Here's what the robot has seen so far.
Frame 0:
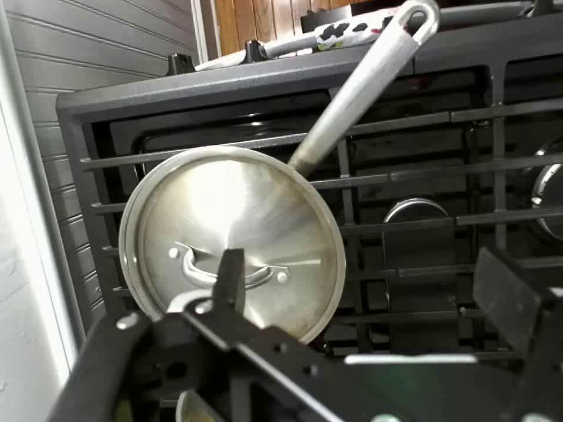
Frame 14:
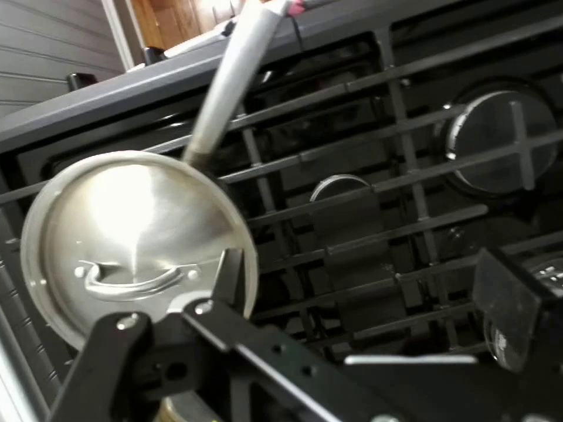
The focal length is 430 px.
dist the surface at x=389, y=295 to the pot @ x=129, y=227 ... 284 mm
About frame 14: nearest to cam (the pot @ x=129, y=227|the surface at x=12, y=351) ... the pot @ x=129, y=227
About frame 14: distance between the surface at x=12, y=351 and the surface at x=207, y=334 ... 563 mm
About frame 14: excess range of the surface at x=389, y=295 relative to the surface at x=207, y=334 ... 369 mm
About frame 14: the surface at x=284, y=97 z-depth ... 434 mm
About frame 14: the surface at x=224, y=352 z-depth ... 96 mm
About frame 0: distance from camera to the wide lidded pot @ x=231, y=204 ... 356 mm
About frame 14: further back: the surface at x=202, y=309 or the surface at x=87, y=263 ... the surface at x=87, y=263
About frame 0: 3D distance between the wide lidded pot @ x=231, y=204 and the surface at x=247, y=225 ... 22 mm
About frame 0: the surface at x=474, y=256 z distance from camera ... 447 mm
